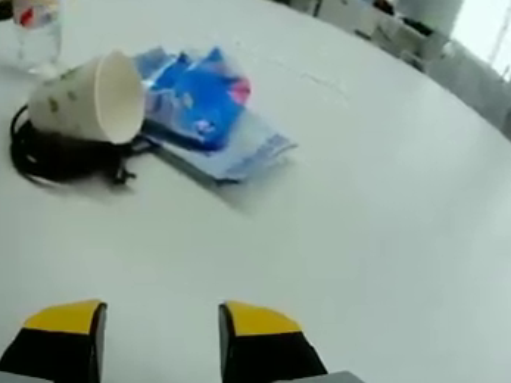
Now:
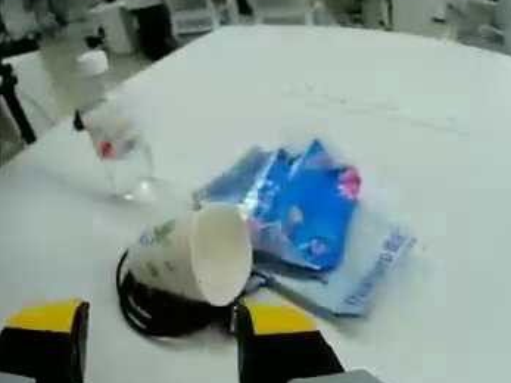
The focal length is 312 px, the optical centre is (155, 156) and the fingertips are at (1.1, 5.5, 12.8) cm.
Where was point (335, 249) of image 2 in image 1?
[220, 131]
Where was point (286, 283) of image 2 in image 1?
[171, 149]
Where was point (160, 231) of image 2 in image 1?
[66, 74]
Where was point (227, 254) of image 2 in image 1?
[124, 100]
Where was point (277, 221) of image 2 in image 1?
[171, 91]
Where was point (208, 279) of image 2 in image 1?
[107, 112]
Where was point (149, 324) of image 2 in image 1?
[34, 167]
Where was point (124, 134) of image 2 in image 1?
[46, 7]
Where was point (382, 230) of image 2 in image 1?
[266, 130]
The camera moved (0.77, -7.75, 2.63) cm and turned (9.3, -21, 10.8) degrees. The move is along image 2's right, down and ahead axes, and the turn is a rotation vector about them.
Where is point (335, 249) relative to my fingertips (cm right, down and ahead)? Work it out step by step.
In image 1: (220, 131)
Lens distortion: too large to triangulate
Estimated depth ≈ 22.5 cm
Right of the camera ≈ 15.2 cm
Down from the camera ≈ 7.9 cm
From the fingertips = (right, down, depth) − fingertips = (15.2, 7.9, 22.5) − (1.1, 5.5, 12.8) = (14.1, 2.4, 9.7) cm
Between the fingers? no
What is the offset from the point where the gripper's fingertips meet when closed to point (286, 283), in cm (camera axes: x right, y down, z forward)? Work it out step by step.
In image 1: (171, 149)
Lens distortion: too large to triangulate
Estimated depth ≈ 22.1 cm
Right of the camera ≈ 10.6 cm
Down from the camera ≈ 10.3 cm
From the fingertips = (right, down, depth) − fingertips = (10.6, 10.3, 22.1) − (1.1, 5.5, 12.8) = (9.5, 4.8, 9.3) cm
Between the fingers? no
